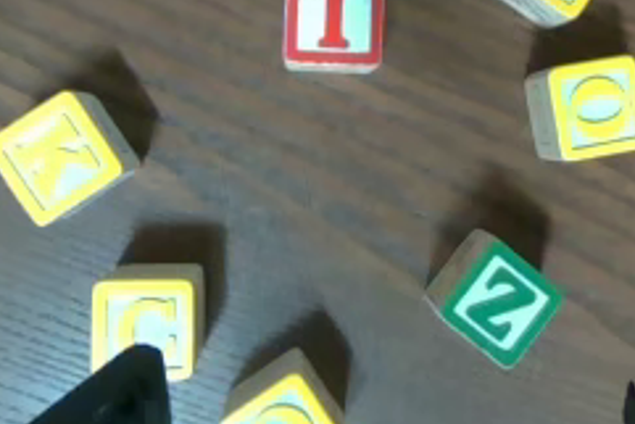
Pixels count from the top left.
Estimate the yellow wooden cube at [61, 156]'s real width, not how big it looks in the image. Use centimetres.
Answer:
Probably around 3.5 cm.
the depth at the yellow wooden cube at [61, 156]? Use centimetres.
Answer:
It's 25.3 cm away.
